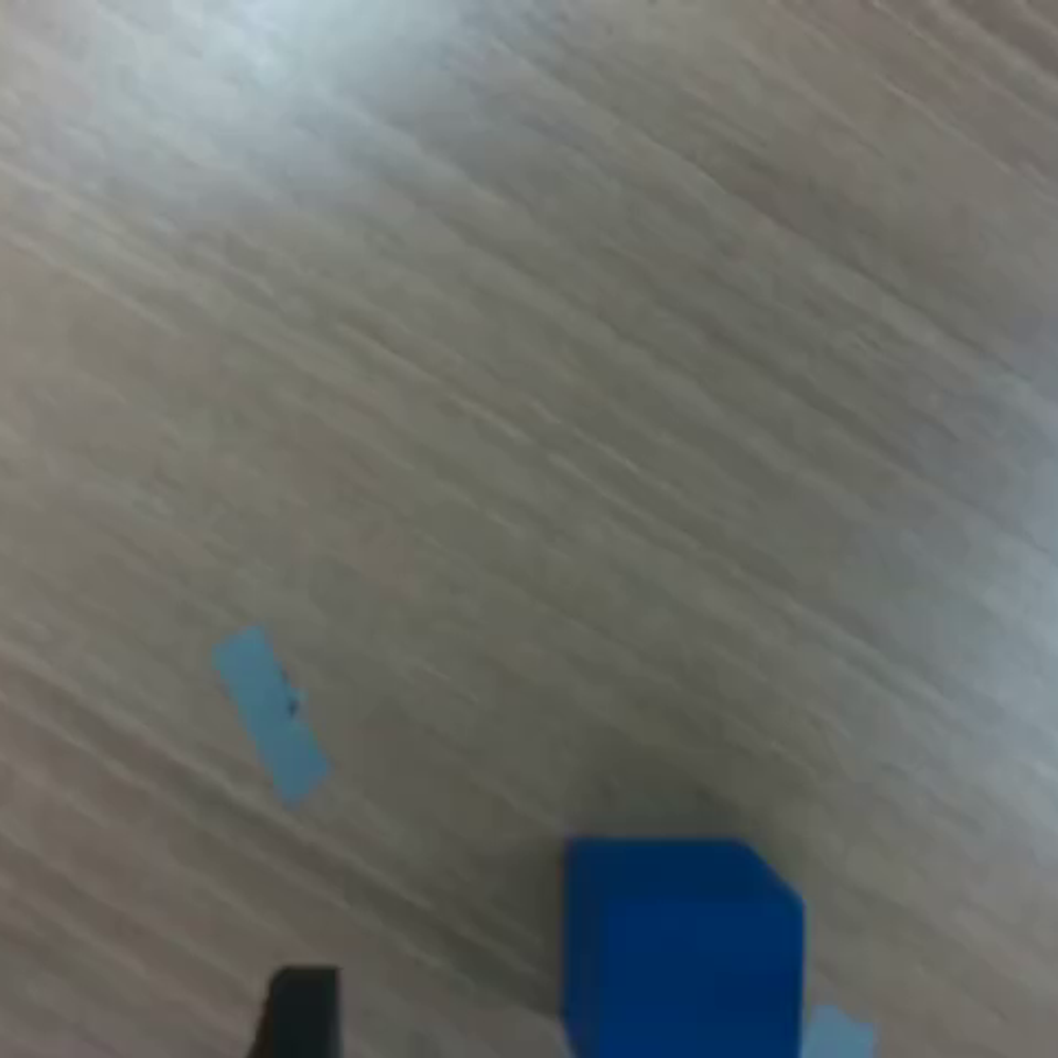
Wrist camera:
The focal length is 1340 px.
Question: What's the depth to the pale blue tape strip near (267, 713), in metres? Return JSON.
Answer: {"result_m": 0.184}

